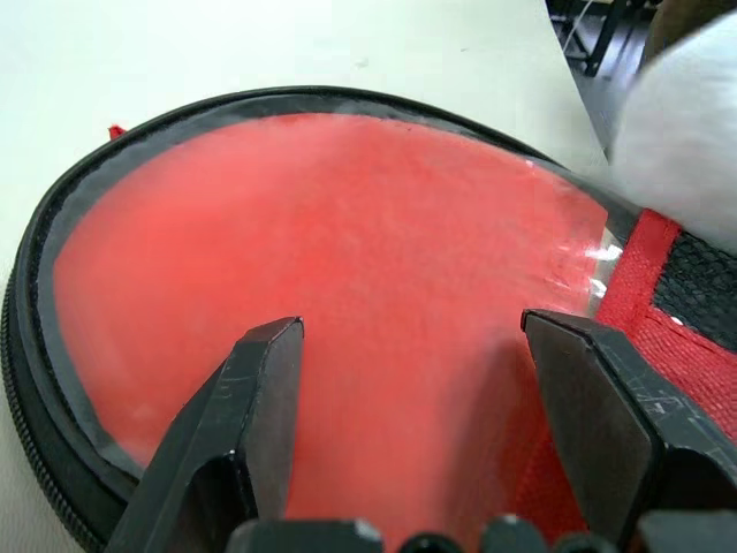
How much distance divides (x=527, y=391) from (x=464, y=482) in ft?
0.089

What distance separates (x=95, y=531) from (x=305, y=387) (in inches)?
1.82

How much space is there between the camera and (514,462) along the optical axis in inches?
3.76

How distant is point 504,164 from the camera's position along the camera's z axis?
6.37 inches

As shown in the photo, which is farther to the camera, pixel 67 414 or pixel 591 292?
pixel 591 292

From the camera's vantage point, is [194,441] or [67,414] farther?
[67,414]

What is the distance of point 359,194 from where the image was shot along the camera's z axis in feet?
0.496

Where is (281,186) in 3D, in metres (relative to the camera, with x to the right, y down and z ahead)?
(-0.029, -0.031, 0.151)

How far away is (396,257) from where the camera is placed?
13.3 cm

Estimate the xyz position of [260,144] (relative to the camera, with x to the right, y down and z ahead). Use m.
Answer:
(-0.039, -0.049, 0.165)

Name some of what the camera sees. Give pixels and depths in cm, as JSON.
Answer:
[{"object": "paddle", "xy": [344, 277], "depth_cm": 12.8}]

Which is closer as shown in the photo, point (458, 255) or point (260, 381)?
point (260, 381)

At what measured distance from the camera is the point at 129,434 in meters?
0.089

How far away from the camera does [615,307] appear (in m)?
0.118

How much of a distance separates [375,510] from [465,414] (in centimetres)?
2.9

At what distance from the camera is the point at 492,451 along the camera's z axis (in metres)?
0.097

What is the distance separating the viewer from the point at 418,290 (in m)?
0.125

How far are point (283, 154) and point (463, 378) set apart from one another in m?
0.102
